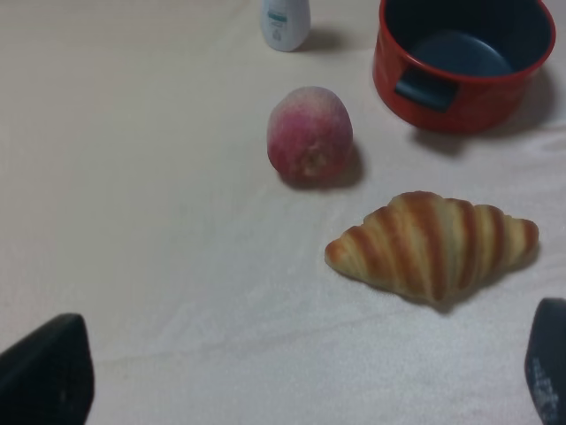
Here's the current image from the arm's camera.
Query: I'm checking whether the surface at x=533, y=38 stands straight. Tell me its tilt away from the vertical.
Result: 1 degree
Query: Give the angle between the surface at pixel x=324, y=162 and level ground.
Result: 86 degrees
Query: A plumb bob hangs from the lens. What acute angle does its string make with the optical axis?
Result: 32 degrees
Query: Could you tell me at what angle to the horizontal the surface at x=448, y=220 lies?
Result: 10 degrees
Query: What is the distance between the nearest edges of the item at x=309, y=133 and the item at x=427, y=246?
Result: 2 inches
